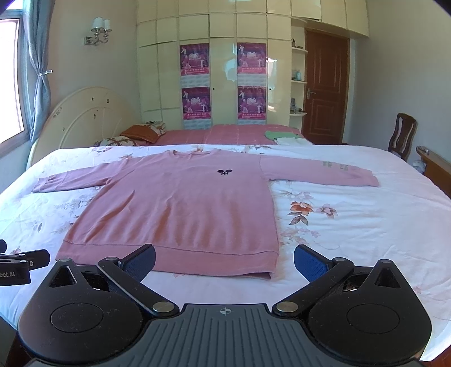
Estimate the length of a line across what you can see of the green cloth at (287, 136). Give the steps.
True size ≈ 32.1 cm
Opposite edges: (264, 135), (300, 137)
Apparent size = √((300 - 264)² + (137 - 135)²) = 36 px
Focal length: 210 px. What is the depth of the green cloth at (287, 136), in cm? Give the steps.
Distance from the camera = focal length · true size / apparent size = 210 · 32.1 / 36 = 187.2 cm
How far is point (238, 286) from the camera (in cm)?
28.0
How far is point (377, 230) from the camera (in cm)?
35.6
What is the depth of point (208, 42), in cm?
217.8
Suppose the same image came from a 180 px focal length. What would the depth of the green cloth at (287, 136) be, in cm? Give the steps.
Distance from the camera = focal length · true size / apparent size = 180 · 32.1 / 36 = 160.5 cm
